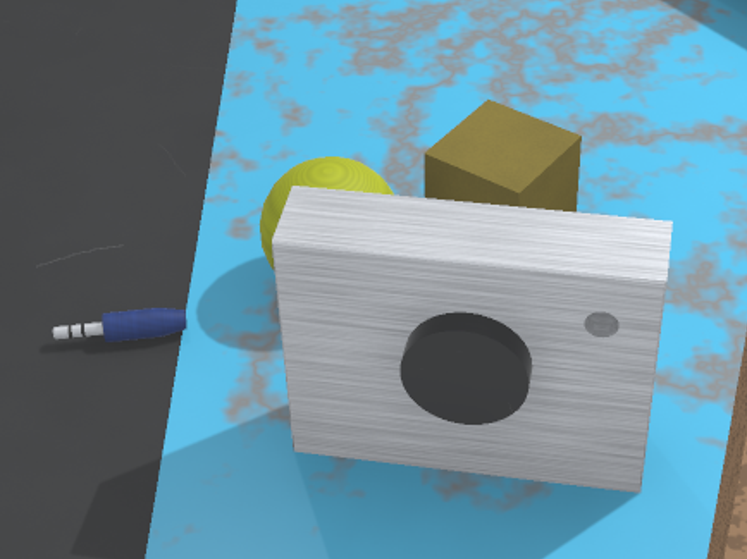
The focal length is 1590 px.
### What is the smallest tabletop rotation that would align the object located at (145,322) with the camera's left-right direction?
7°

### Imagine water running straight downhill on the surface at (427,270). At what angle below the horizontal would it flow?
90°

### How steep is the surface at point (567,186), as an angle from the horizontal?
90°

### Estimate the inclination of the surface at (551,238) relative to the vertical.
90°

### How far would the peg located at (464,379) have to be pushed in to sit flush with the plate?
0.6 cm

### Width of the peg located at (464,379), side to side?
3.0 cm

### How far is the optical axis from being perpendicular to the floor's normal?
41°

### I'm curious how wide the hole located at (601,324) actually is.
0.8 cm

